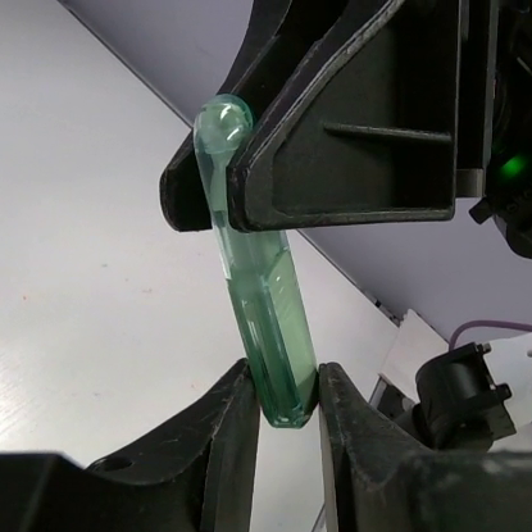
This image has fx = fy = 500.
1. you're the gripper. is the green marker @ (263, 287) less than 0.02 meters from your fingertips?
No
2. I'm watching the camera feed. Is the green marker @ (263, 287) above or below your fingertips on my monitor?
Above
